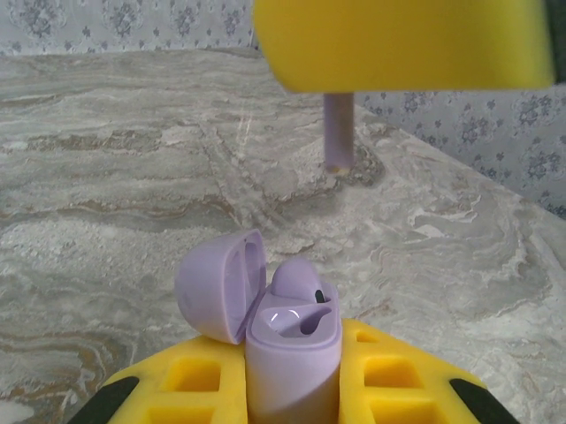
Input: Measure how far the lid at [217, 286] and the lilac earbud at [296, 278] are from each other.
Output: 2.1 cm
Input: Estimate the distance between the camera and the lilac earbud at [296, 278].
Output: 7.7 cm
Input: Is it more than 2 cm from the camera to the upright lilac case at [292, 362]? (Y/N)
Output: Y
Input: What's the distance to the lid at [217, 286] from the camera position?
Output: 6.2 cm
